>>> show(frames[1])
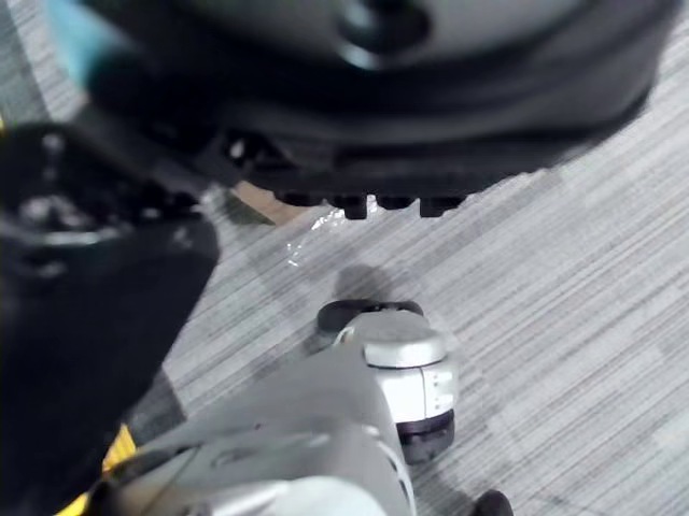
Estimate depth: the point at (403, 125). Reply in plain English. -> The point at (403, 125) is at a depth of 2.7 in.
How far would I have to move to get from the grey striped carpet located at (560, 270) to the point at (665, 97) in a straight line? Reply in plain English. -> The 3D distance between the grey striped carpet located at (560, 270) and the point at (665, 97) comes to 16.7 in.
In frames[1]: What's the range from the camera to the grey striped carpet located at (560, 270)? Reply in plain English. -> The grey striped carpet located at (560, 270) has a depth from the camera of 24.2 in.
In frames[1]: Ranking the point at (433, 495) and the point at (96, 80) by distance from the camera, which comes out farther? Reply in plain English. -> When the point at (433, 495) and the point at (96, 80) are compared by camera distance, the farther is the point at (433, 495).
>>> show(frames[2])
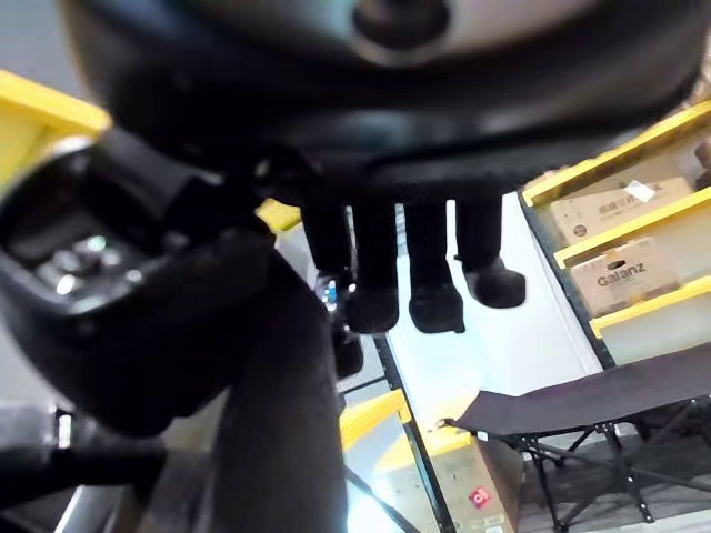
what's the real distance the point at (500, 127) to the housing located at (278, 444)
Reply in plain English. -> The point at (500, 127) and the housing located at (278, 444) are 2.3 in apart.
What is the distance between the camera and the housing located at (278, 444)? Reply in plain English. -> The housing located at (278, 444) appears at a camera distance of 2.1 in.
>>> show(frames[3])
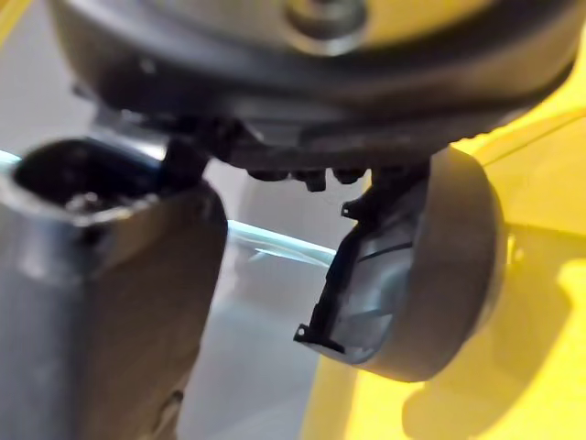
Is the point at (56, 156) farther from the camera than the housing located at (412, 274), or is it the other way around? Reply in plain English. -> Checking the point at (56, 156) against the housing located at (412, 274), the farther from the camera turns out to be the housing located at (412, 274).
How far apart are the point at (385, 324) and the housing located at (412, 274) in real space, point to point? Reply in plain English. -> Taking depth into account, the point at (385, 324) and the housing located at (412, 274) are 2.3 in apart.
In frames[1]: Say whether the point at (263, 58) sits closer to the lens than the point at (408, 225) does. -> Yes.
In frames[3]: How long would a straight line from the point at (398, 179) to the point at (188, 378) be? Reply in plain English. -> From the point at (398, 179) to the point at (188, 378) it is 4.5 in.
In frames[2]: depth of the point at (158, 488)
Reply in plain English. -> From the lens, the point at (158, 488) is about 3.0 in away.
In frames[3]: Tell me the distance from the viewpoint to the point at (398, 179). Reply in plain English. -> The distance between the lens and the point at (398, 179) is 5.1 in.
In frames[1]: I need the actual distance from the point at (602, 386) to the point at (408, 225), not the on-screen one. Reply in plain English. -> The point at (602, 386) and the point at (408, 225) are 17.9 in apart.
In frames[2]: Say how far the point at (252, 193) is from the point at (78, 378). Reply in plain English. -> The straight-line distance between the point at (252, 193) and the point at (78, 378) is 1.6 in.
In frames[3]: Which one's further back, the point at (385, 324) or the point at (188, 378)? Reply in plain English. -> From the camera's viewpoint, the farther of the point at (385, 324) and the point at (188, 378) is the point at (385, 324).
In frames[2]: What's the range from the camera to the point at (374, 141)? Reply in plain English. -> The point at (374, 141) has a depth from the camera of 2.1 in.
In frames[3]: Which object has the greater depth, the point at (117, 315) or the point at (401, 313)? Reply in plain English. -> Checking the point at (117, 315) against the point at (401, 313), the farther from the camera turns out to be the point at (401, 313).
